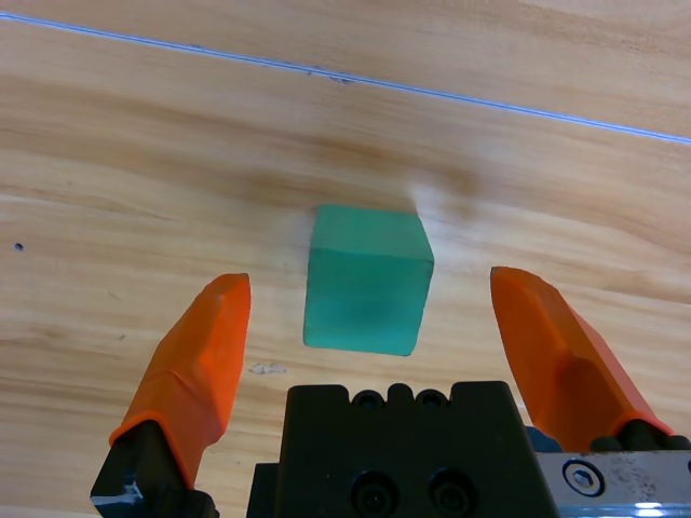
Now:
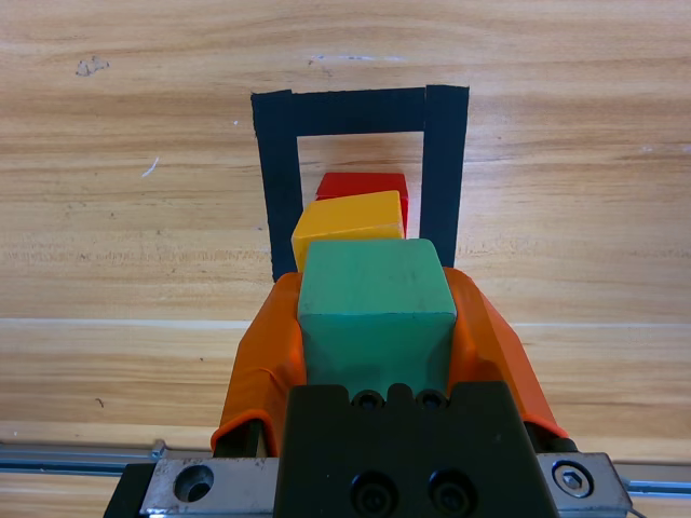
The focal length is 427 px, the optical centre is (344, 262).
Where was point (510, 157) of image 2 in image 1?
hidden
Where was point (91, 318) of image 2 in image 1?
out of view
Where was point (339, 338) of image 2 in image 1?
moved
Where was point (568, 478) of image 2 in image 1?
on the gripper
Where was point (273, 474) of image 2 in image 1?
on the gripper
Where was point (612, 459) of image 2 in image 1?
out of view
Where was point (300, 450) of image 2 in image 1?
on the gripper
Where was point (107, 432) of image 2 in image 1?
out of view
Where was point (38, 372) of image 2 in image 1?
out of view
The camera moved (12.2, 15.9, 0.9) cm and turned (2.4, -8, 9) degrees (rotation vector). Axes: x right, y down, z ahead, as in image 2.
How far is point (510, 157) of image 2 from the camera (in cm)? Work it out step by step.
In image 1: hidden, so can't triangulate
Depth by eye ≈ 20.7 cm
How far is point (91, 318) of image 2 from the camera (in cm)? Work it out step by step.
In image 1: out of view, so can't triangulate
Depth by eye ≈ 26.9 cm
